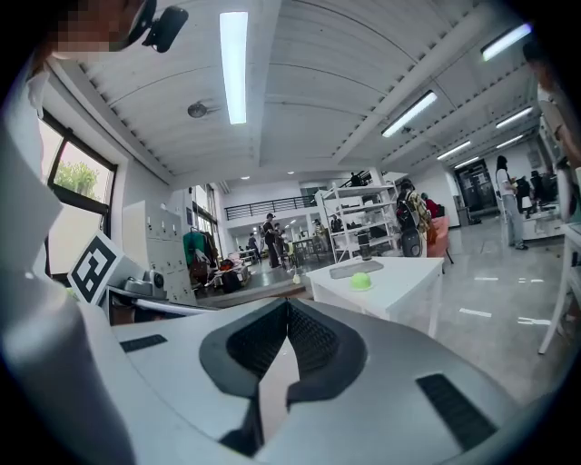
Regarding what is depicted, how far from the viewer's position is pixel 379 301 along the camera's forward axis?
437mm

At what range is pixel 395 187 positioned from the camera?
2.984 meters

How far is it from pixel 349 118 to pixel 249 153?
1.983 m

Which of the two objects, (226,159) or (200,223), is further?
(200,223)

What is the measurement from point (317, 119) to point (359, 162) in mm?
2185

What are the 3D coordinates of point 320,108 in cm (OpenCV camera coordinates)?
(45.9, -187.1, 169.3)

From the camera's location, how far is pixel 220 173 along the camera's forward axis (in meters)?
2.555

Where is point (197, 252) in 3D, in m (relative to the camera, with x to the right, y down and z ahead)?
(-2.010, 0.487, 2.629)

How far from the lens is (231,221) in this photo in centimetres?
574.6

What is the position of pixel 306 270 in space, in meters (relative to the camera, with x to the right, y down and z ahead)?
(0.392, 0.991, 3.258)

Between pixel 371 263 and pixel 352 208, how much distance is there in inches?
75.91

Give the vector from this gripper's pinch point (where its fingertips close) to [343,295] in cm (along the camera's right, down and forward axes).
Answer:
(28.4, 29.1, 54.2)

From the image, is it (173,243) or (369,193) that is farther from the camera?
(369,193)

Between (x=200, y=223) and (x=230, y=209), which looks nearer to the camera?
(x=200, y=223)

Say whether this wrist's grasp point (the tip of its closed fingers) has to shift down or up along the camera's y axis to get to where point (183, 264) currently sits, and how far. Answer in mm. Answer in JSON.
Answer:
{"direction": "down", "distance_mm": 504}

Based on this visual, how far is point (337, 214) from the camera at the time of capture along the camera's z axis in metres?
2.716

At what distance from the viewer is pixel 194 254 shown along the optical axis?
2588 mm

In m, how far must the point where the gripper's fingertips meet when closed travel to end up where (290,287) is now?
2.631

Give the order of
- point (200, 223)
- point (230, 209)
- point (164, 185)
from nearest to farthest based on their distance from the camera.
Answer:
point (164, 185)
point (200, 223)
point (230, 209)

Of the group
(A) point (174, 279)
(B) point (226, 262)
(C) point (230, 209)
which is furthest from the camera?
(C) point (230, 209)

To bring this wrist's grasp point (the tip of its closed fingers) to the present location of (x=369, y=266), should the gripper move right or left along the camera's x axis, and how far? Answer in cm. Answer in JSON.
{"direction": "right", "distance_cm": 56.5}

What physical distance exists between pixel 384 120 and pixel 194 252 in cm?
477.3

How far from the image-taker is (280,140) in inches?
91.83

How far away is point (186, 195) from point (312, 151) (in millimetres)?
3392

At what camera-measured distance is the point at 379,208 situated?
3.107 metres

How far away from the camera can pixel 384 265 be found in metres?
0.802

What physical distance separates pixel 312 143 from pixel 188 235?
3317 millimetres
